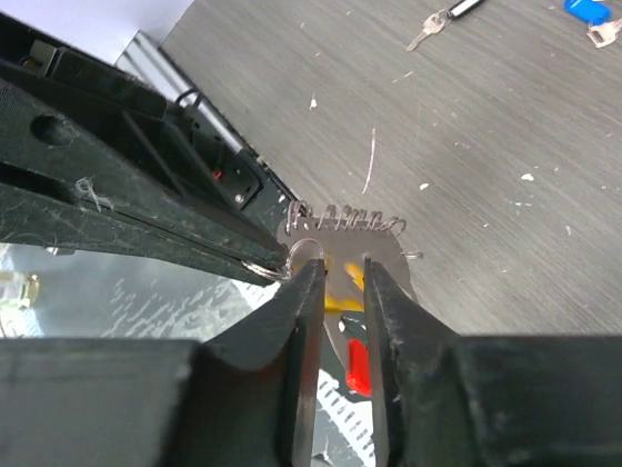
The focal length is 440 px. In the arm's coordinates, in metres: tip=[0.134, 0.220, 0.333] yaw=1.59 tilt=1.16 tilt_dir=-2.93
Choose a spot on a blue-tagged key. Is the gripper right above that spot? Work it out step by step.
Blue-tagged key: pixel (593, 12)
Where the gripper would land: (483, 306)
Offset right in the image ~ 0.132 m
Offset up in the image ~ 0.283 m
Image right, in the arm's axes = (cos(yaw), sin(yaw)) = (cos(1.59), sin(1.59)) = (-0.019, 1.000)
Image up, in the arm's axes = (-sin(yaw), cos(yaw)) = (-1.000, -0.019)
Move = offset right * image right + offset up * image up = 0.132 * (-0.019, 1.000) + 0.283 * (-1.000, -0.019) = (-0.286, 0.127) m
Goal = tip + move = (0.134, 0.220) + (-0.286, 0.127) = (-0.152, 0.347) m
Distance to move = sqrt((-0.286)**2 + 0.127**2) = 0.313 m
Lined up (within 0.02 m)? 0.313 >= 0.02, so no
